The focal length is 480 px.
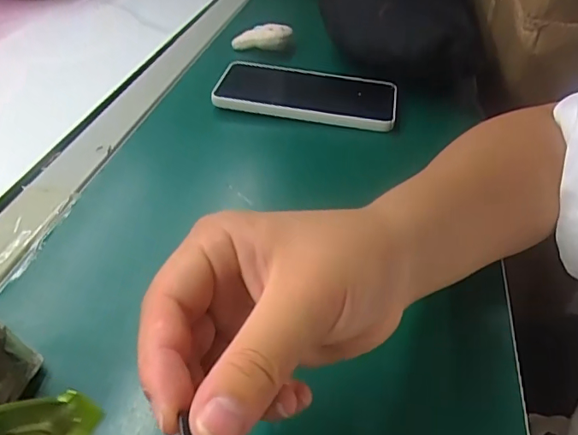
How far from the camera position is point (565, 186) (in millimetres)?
279

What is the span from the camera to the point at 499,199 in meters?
0.256

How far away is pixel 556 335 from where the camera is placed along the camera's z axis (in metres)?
0.495

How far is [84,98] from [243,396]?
2.012ft

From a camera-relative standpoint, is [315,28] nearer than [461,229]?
No

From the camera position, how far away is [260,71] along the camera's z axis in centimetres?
49.6

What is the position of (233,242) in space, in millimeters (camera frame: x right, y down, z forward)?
(-20, 9, 172)

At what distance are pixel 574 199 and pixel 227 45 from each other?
15.55 inches

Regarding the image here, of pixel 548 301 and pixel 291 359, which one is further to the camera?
pixel 548 301

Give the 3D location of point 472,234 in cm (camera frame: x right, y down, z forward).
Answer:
(9.7, 0.9, 25.2)

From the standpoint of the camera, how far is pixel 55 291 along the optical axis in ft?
0.943

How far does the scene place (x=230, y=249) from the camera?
0.170 m

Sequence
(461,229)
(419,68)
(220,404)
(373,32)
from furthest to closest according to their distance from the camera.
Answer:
(373,32) → (419,68) → (461,229) → (220,404)

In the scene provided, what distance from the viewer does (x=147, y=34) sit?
1.911 ft

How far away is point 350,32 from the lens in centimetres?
49.2

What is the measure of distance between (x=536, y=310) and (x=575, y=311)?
36 mm

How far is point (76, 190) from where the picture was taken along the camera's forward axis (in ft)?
1.174

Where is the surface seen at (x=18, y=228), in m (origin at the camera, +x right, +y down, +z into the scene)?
(-0.185, 0.007, 0.326)

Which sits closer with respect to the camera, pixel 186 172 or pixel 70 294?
pixel 70 294

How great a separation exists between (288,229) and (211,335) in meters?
0.049

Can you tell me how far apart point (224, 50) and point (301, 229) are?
0.411 m

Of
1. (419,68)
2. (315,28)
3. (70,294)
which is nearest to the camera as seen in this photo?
(70,294)

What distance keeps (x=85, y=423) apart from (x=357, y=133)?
12.97 inches
